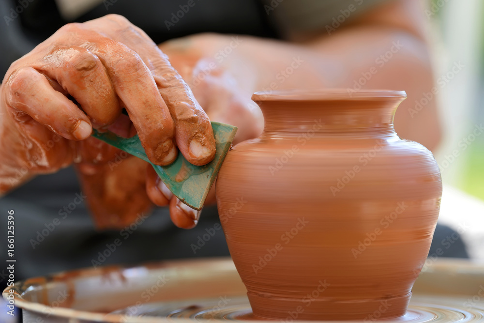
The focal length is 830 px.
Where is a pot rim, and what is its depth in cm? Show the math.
Location: (327, 94)
Endpoints: (251, 97), (405, 94)
Size in the image = √((405 − 251)² + (97 − 94)²) = 154 px
Real size ≈ 8.5 cm
Depth = focal length × real size ÷ size in the image = 830 × 8.5 ÷ 154 = 45.8 cm
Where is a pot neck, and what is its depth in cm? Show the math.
Location: (329, 118)
Endpoints: (264, 118), (393, 116)
Size in the image = √((393 − 264)² + (118 − 116)²) = 129 px
Real size ≈ 7.3 cm
Depth = focal length × real size ÷ size in the image = 830 × 7.3 ÷ 129 = 47.0 cm
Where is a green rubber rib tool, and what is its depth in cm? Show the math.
Location: (180, 168)
Endpoints: (92, 135), (217, 171)
Size in the image = √((217 − 92)² + (171 − 135)²) = 130 px
Real size ≈ 7.6 cm
Depth = focal length × real size ÷ size in the image = 830 × 7.6 ÷ 130 = 48.5 cm
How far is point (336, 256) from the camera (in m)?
0.45
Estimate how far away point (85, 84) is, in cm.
46.4
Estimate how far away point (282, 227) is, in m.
0.45
